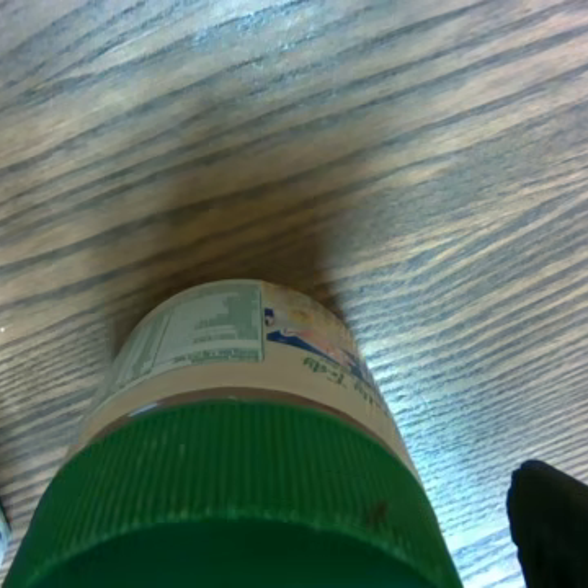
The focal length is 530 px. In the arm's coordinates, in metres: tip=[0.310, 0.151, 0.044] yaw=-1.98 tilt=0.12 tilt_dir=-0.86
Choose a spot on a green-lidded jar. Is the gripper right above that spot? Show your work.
Green-lidded jar: pixel (237, 482)
Spot straight below the gripper: (247, 362)
Offset right in the image: about -0.004 m
Offset up in the image: about 0.023 m (as if seen from straight overhead; perspective puts the point's pixel below the landing spot)
Image right, in the arm's axes = (cos(yaw), sin(yaw)) = (cos(-1.98), sin(-1.98)) = (-0.398, -0.917)
Image up, in the arm's axes = (-sin(yaw), cos(yaw)) = (0.917, -0.398)
Move = offset right * image right + offset up * image up = -0.004 * (-0.398, -0.917) + 0.023 * (0.917, -0.398) = (0.023, -0.005) m
New position = tip + move = (0.310, 0.151) + (0.023, -0.005) = (0.333, 0.146) m
Length of the move = sqrt(0.023^2 + (-0.005)^2) = 0.024 m
Lined up (within 0.02 m)? 0.024 >= 0.02, so no
